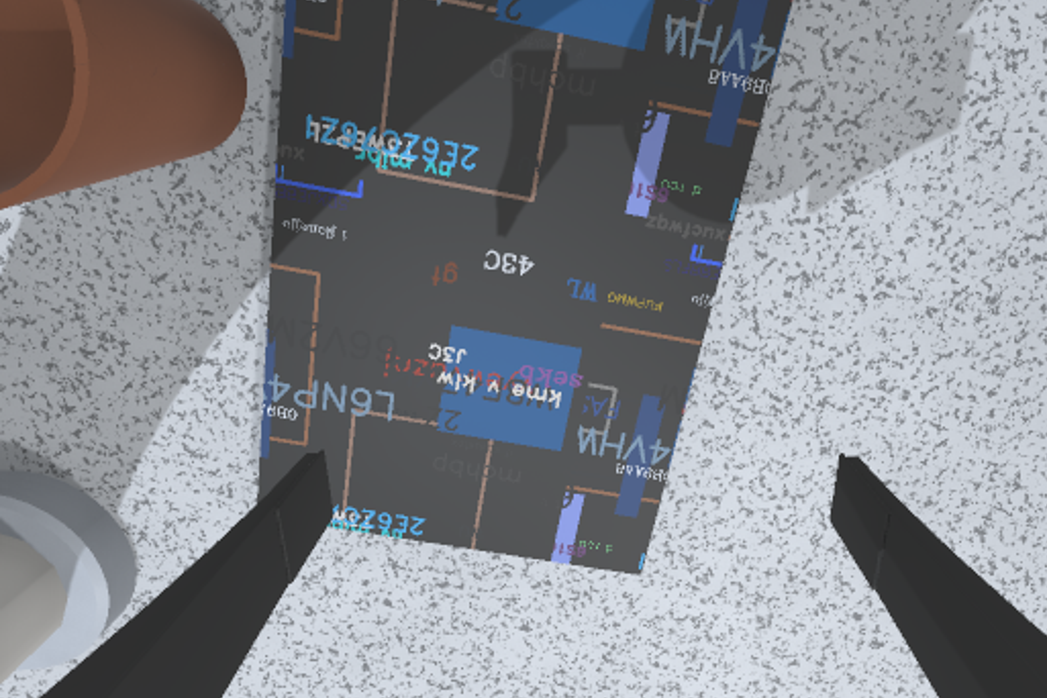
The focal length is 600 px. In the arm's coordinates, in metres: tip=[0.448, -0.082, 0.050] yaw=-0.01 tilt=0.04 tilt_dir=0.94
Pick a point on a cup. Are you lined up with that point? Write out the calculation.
Cup: pixel (125, 56)
Going straight down, the gripper lands at: (572, 321)
Offset right in the picture ≈ -0.108 m
Offset up in the picture ≈ 0.085 m
Picture right, in the arm's axes = (cos(yaw), sin(yaw)) = (cos(-0.01), sin(-0.01)) = (1.000, -0.010)
Picture up, in the arm's axes = (-sin(yaw), cos(yaw)) = (0.010, 1.000)
Move = offset right × picture right + offset up × picture up = -0.108 × (1.000, -0.010) + 0.085 × (0.010, 1.000) = (-0.107, 0.086) m
Goal = tip + move = (0.448, -0.082) + (-0.107, 0.086) = (0.341, 0.004) m
Length of the move = √((-0.107)² + 0.086²) = 0.137 m
Lined up (within 0.02 m)? 0.137 ≥ 0.02, so no
